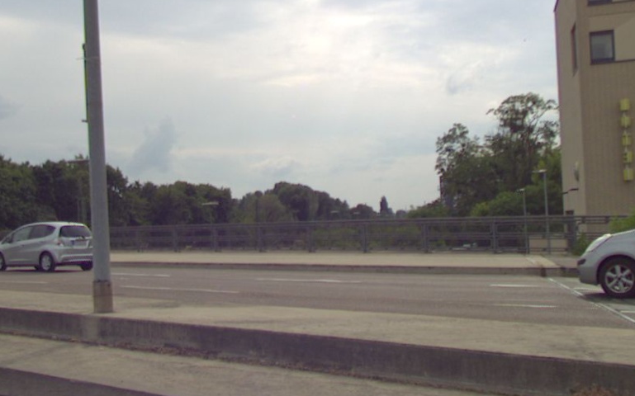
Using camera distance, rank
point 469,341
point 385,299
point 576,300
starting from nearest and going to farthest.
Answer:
1. point 469,341
2. point 576,300
3. point 385,299

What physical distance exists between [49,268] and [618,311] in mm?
17692

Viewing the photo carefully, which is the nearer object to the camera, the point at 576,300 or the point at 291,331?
the point at 291,331

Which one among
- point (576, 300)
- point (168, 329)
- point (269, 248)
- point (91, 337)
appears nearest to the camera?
point (168, 329)

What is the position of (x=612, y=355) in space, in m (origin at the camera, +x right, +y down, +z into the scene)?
(1.94, 1.02, 5.67)

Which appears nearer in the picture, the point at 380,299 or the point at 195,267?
the point at 380,299

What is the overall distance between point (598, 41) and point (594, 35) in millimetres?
3985

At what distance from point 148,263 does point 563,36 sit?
29881 millimetres

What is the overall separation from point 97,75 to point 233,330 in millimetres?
3356

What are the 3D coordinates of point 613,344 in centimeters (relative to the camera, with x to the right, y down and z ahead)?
(213, 104, 623)

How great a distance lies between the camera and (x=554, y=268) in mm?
18689

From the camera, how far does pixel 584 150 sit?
40751 millimetres

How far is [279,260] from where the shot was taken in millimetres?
25883

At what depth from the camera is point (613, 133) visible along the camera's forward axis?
40473 mm

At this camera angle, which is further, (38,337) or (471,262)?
(471,262)

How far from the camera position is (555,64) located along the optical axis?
175 ft

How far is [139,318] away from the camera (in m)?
8.54

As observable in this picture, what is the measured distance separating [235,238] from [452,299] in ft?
58.6

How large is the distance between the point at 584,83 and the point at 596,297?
2988cm

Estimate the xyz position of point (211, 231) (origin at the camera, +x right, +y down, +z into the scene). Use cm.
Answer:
(-408, 125, 3101)

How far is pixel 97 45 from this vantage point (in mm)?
9066

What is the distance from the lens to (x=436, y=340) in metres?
6.55

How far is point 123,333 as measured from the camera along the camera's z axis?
8.37m
